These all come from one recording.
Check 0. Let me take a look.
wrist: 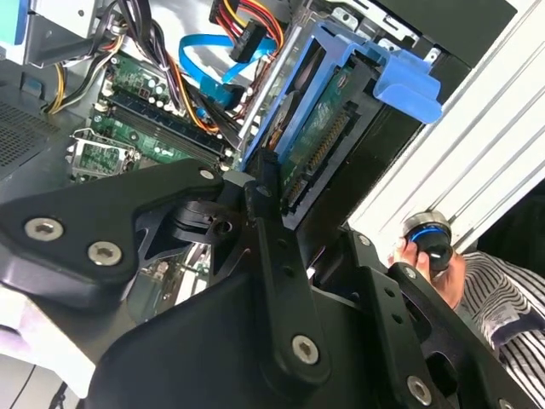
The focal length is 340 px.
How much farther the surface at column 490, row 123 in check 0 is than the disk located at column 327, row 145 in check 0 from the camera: 29cm.
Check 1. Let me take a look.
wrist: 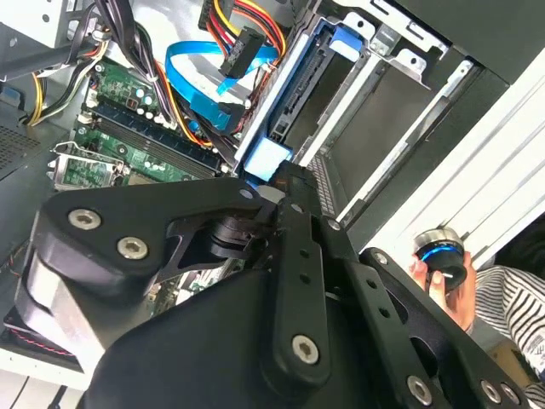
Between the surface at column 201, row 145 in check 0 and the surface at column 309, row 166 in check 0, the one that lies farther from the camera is the surface at column 201, row 145 in check 0.
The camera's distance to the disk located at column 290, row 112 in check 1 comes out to 20cm.
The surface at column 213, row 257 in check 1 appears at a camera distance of 11cm.
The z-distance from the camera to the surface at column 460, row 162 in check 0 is 43cm.
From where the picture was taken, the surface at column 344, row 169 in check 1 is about 31cm away.
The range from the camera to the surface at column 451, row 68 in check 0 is 21cm.
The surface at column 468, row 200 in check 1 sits 42cm from the camera.
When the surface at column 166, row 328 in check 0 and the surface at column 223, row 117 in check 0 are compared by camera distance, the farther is the surface at column 223, row 117 in check 0.
